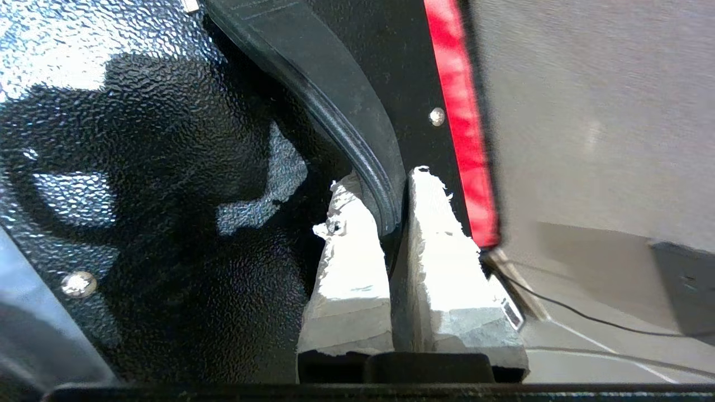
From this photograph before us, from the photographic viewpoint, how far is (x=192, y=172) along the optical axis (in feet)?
0.432

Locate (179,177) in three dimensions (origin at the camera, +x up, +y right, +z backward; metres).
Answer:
(0.009, -0.065, -0.130)

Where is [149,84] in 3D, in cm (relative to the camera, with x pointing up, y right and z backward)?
(3.8, -6.8, -11.6)

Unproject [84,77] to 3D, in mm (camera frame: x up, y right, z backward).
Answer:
(39, -86, -111)

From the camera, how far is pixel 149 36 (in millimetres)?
116

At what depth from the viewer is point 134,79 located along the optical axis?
0.374ft

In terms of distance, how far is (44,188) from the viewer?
11.5 centimetres

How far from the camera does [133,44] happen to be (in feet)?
0.370

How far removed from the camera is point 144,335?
0.415ft

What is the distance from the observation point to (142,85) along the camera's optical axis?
115mm

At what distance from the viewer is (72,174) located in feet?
0.379

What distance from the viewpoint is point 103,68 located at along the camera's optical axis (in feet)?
0.363
